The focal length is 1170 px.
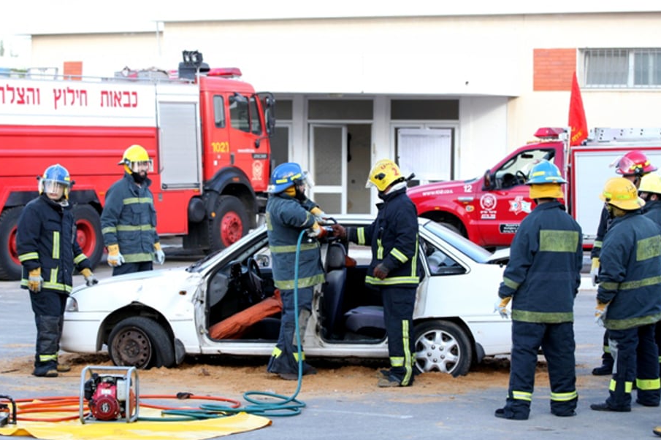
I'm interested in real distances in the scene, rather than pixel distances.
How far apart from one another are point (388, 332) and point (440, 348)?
610 mm

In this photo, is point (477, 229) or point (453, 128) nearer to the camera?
point (477, 229)

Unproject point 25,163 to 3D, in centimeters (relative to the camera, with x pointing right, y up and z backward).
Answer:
(-473, 89, -1801)

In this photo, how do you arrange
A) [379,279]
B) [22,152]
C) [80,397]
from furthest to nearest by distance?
[22,152]
[379,279]
[80,397]

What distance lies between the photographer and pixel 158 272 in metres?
10.2

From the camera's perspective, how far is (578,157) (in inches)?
780

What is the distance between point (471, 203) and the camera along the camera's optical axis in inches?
787

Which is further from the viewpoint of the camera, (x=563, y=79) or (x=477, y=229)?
(x=563, y=79)

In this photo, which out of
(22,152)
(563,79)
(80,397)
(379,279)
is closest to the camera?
(80,397)

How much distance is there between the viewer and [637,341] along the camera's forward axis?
8757 millimetres

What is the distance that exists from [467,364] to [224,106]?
40.7 feet

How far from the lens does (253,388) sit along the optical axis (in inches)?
372

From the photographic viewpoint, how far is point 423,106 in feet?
88.1

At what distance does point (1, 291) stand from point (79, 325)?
24.3ft

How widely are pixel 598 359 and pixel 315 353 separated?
10.1 feet

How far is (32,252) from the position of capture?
993 centimetres

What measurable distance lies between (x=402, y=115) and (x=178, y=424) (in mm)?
19693

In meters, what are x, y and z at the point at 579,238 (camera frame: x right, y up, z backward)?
(1.80, -0.13, -8.51)

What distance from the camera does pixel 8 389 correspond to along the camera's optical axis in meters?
9.42

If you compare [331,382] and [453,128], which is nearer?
[331,382]

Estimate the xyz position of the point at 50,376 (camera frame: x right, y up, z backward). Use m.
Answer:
(-2.44, -1.36, -10.07)

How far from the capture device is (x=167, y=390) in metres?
9.34

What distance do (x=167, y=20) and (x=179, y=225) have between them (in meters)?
9.24
